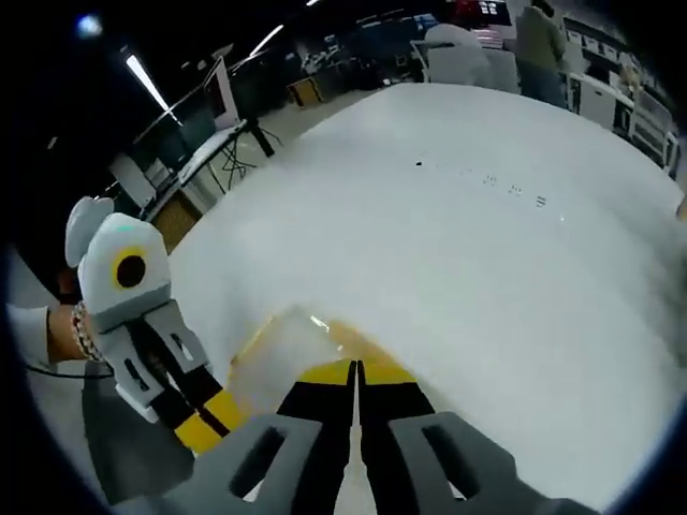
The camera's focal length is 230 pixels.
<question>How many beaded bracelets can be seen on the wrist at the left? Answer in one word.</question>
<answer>One</answer>
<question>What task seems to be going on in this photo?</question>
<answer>Two grippers seem to be handling a clear, yellow-edged item at a work surface.</answer>
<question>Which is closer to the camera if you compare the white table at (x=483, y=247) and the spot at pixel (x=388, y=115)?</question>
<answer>The white table at (x=483, y=247)</answer>
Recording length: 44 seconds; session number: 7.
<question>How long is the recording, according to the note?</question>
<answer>The recording is 44 seconds long.</answer>
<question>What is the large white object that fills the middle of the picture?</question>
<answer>It is a white table.</answer>
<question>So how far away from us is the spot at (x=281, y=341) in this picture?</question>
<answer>0.250 m</answer>
